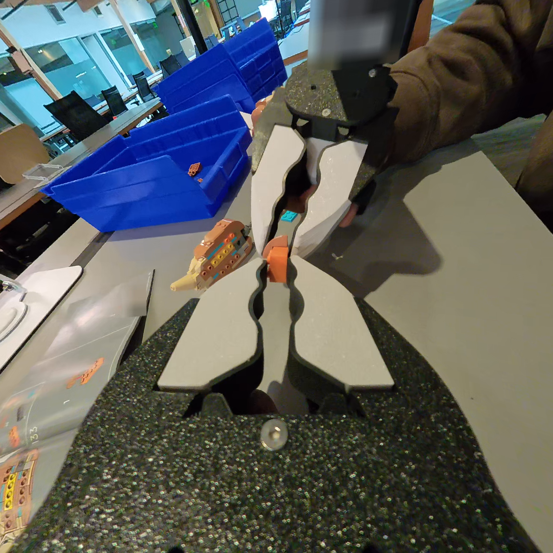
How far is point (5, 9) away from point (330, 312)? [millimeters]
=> about 8988 mm
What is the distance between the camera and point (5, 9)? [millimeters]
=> about 4698 mm
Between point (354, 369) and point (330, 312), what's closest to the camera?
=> point (354, 369)
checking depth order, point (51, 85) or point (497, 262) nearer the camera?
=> point (497, 262)
